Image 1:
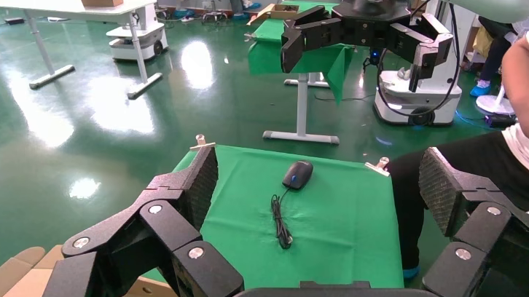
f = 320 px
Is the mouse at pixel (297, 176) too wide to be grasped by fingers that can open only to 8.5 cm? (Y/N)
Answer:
N
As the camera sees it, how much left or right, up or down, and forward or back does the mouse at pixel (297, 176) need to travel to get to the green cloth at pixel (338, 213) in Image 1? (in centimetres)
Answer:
right: 8.9 cm, down: 7.4 cm, back: 6.0 cm
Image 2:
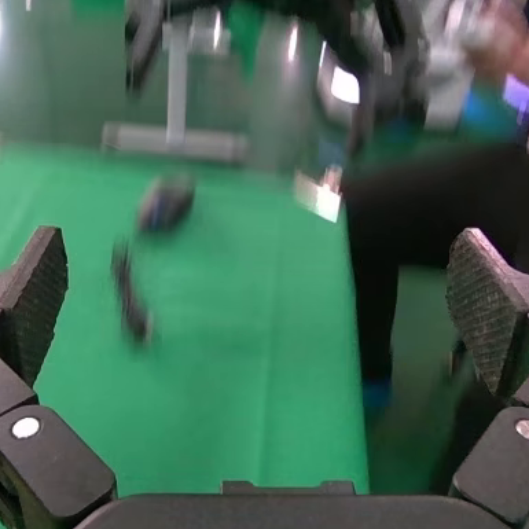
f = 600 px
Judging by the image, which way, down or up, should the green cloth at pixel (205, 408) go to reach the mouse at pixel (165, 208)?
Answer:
up
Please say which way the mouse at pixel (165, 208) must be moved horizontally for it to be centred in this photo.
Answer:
right
